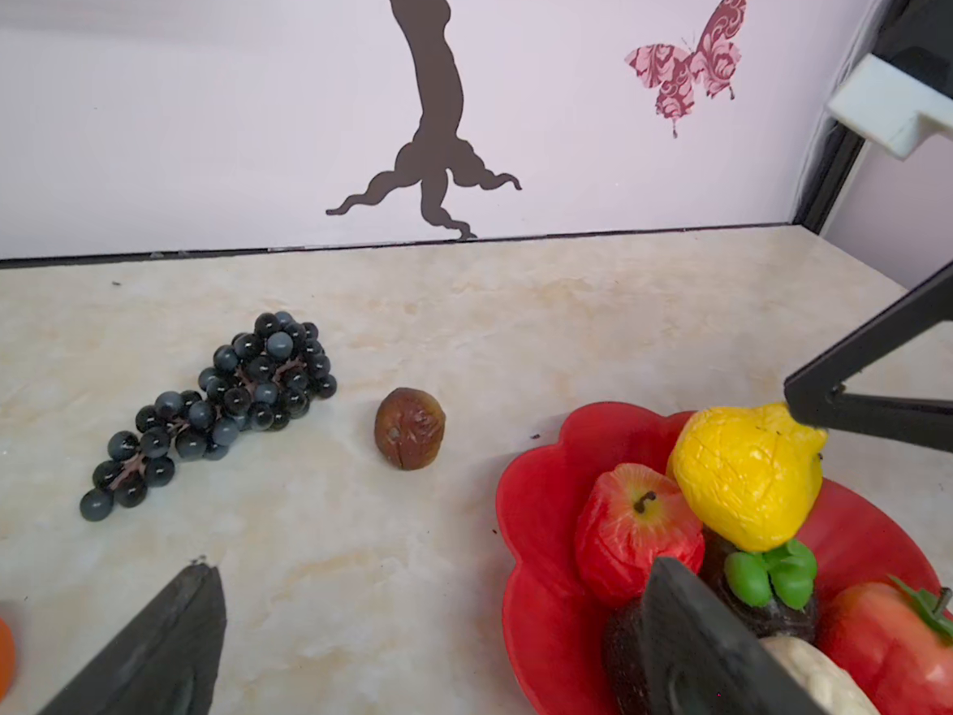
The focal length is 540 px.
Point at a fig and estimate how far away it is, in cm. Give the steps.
Position in the image: (409, 422)
Edges: (375, 423), (442, 434)
Size in pixels = sqrt((442 - 375)^2 + (434 - 423)^2) = 68 px
Real size: about 4.6 cm
Depth = focal length * real size / size in pixels = 540 * 4.6 / 68 = 36.5 cm
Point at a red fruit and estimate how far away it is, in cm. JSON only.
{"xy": [890, 636], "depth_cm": 25.9}
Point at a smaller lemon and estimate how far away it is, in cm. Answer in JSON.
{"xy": [744, 463], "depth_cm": 23.5}
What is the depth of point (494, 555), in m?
0.34
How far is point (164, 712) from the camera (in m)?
0.08
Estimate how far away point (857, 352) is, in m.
0.20
